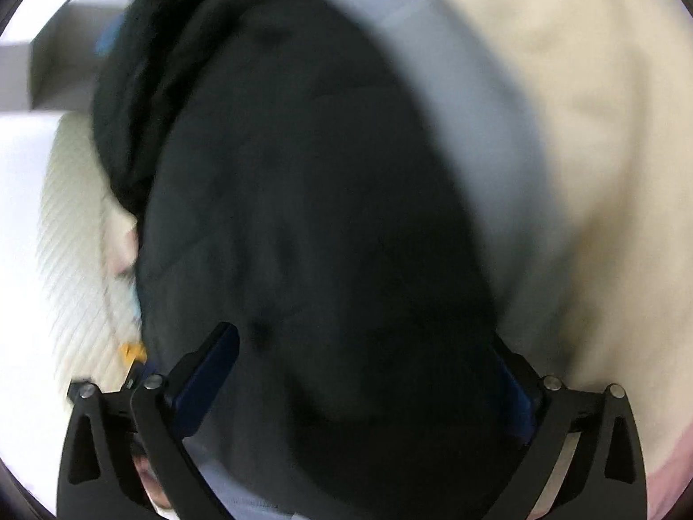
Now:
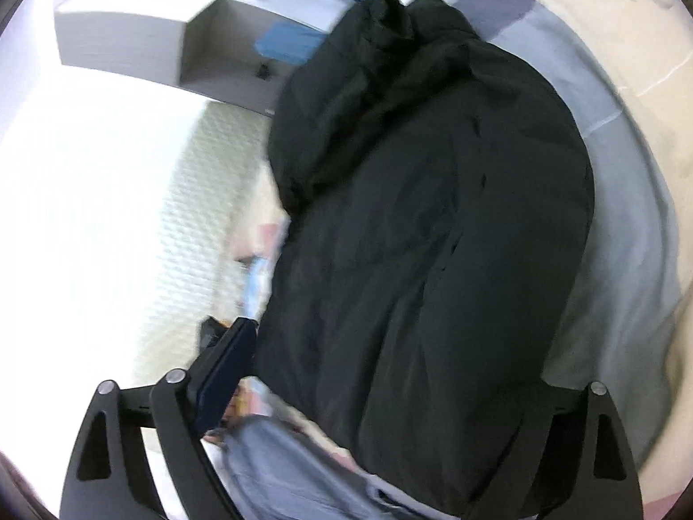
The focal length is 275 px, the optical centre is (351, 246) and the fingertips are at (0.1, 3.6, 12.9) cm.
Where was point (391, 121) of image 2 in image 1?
[180, 95]
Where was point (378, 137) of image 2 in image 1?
[173, 116]
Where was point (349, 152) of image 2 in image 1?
[152, 140]
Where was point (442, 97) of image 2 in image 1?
[220, 52]
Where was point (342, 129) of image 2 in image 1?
[137, 119]
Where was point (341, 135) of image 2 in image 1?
[139, 125]
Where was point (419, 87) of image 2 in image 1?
[195, 48]
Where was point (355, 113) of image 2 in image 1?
[143, 97]
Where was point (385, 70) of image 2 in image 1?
[159, 42]
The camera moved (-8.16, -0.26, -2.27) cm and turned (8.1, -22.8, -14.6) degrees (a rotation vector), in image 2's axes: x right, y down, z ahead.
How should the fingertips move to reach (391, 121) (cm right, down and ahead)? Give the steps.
In image 1: (180, 95)
Lens distortion: too large to triangulate
Depth by eye ≈ 28.9 cm
Right of the camera ≈ 4.6 cm
Down from the camera ≈ -14.3 cm
From the fingertips = (right, down, depth) − fingertips = (4.6, -14.3, 28.9) − (0.1, 3.6, 12.9) = (4.5, -17.9, 16.0) cm
Would closing now pinch that exact spot? no
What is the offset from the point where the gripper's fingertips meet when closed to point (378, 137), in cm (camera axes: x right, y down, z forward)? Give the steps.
In image 1: (173, 116)
Lens distortion: too large to triangulate
Depth by eye ≈ 30.9 cm
Right of the camera ≈ 3.2 cm
Down from the camera ≈ -13.1 cm
From the fingertips = (right, down, depth) − fingertips = (3.2, -13.1, 30.9) − (0.1, 3.6, 12.9) = (3.1, -16.7, 18.0) cm
Would closing now pinch that exact spot? no
